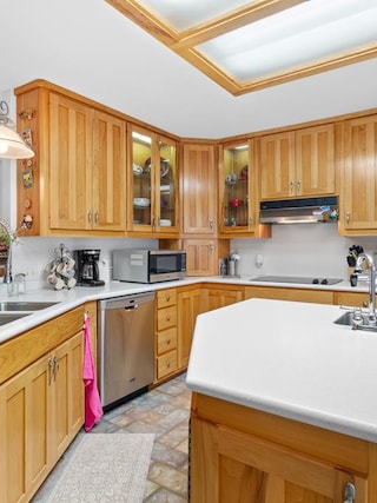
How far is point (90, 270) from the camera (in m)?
3.06
